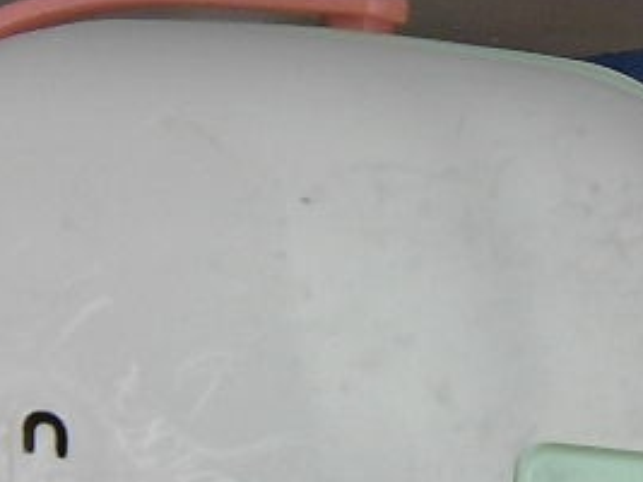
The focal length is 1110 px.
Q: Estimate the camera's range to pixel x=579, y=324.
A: 17.3 centimeters.
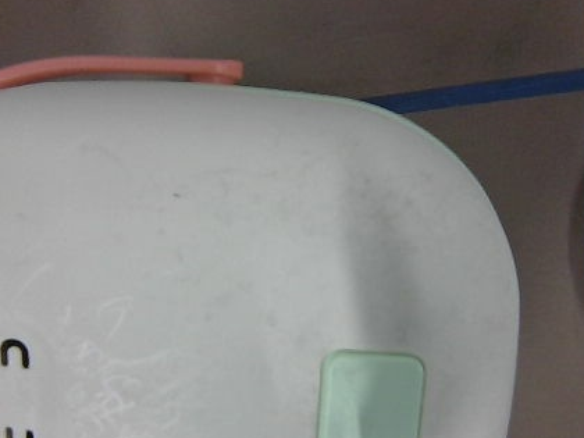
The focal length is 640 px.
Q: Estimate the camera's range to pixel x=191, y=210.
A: 15.7 centimeters.
